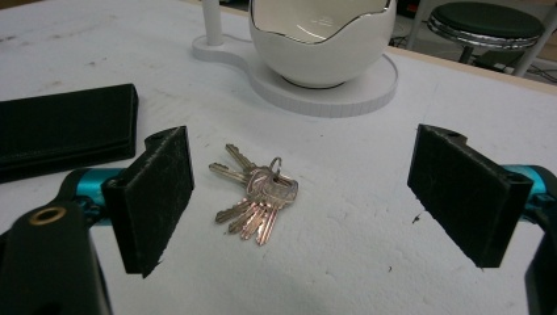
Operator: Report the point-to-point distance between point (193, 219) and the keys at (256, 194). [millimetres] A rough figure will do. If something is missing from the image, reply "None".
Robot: 44 mm
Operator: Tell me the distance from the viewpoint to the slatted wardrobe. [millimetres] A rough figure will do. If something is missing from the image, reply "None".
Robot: None
